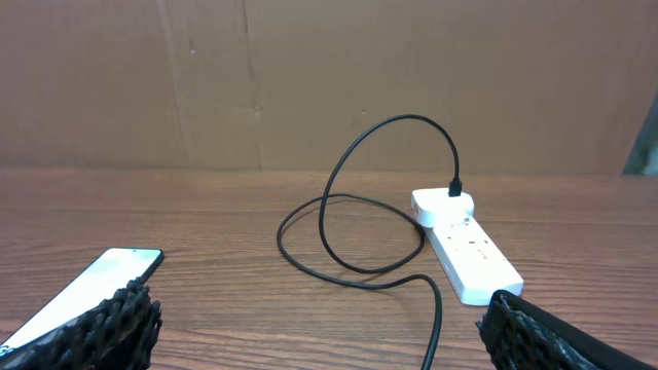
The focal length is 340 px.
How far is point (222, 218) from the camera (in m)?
0.49
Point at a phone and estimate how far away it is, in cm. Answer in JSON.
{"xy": [124, 263], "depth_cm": 38.5}
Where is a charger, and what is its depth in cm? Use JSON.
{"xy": [480, 272], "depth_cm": 33.4}
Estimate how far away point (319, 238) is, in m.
0.44
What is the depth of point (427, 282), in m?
0.36
